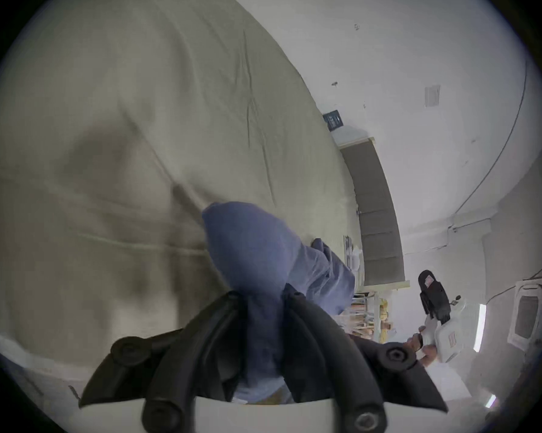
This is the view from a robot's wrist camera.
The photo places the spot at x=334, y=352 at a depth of 2 in.
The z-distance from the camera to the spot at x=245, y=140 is 8 in.
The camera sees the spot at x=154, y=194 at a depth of 4 in.
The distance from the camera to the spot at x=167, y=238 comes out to 4 in.
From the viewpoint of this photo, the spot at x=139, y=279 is 3 in away.
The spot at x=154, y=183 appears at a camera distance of 4 in.
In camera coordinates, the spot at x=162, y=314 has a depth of 4 in.
